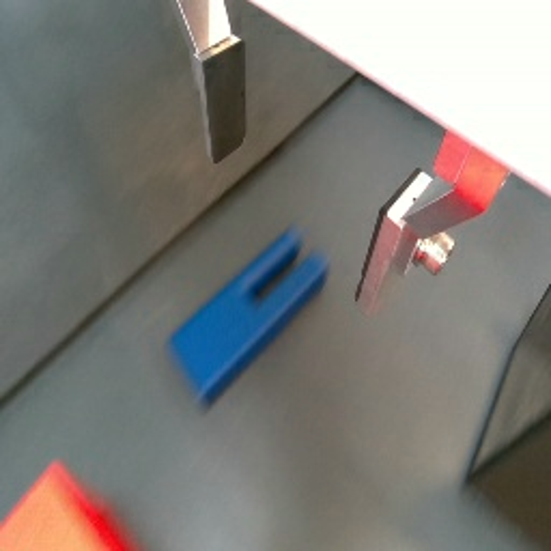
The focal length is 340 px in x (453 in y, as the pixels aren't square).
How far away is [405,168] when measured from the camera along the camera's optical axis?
0.285 metres

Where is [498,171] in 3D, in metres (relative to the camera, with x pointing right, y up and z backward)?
(0.057, 0.020, -0.084)

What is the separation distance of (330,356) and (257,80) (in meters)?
0.182

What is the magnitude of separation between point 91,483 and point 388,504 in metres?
0.152

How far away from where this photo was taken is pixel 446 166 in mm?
94

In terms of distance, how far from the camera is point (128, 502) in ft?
0.553

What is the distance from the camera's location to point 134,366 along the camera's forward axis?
20.4cm

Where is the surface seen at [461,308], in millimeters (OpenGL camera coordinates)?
(125, -15, -218)

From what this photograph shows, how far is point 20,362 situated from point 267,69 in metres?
0.240

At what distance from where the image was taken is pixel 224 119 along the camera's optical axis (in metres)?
0.165

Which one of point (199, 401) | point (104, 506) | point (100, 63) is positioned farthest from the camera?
point (100, 63)

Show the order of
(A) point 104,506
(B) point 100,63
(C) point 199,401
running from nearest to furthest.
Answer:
(A) point 104,506
(C) point 199,401
(B) point 100,63

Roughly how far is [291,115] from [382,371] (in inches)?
7.35

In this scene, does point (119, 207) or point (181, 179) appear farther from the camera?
point (181, 179)

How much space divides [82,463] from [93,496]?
0.015 metres

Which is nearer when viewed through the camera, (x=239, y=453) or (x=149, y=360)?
(x=239, y=453)

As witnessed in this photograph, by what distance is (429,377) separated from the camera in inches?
7.73

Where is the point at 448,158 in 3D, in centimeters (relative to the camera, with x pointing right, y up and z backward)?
(5.0, 2.5, -9.3)

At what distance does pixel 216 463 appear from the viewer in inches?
6.95

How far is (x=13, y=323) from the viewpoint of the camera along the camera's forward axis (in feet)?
0.630

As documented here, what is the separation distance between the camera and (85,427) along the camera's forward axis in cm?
18.7

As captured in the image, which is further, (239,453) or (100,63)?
(100,63)

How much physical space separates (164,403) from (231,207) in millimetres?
125
